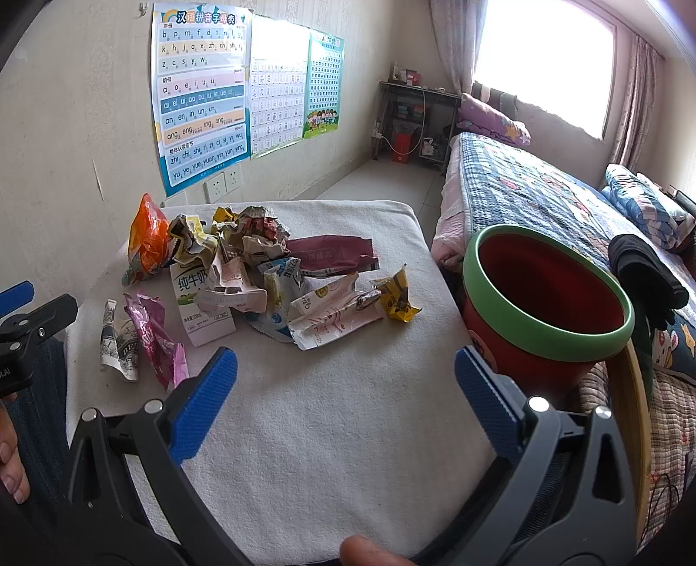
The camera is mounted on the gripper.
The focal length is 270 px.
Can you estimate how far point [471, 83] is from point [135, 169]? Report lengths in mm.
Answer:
approx. 2505 mm
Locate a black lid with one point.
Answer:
not in view
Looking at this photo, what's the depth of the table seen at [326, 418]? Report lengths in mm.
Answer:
approx. 208 mm
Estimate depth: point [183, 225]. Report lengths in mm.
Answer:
approx. 252 mm
